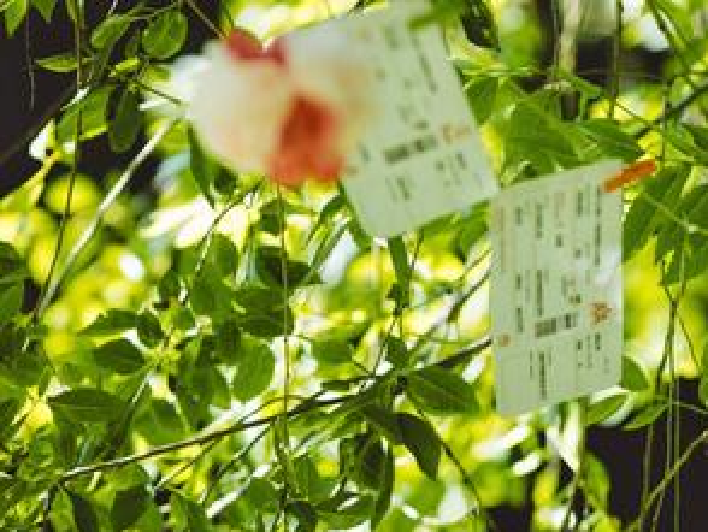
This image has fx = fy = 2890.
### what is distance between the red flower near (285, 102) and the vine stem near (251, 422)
1.2 ft

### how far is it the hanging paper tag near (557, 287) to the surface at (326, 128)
0.7 ft

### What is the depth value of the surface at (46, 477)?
6.0 ft

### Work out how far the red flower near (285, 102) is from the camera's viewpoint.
4.9 ft

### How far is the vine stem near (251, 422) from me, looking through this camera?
6.0 ft

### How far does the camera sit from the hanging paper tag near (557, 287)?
5.4 ft

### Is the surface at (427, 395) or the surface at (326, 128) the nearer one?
the surface at (326, 128)

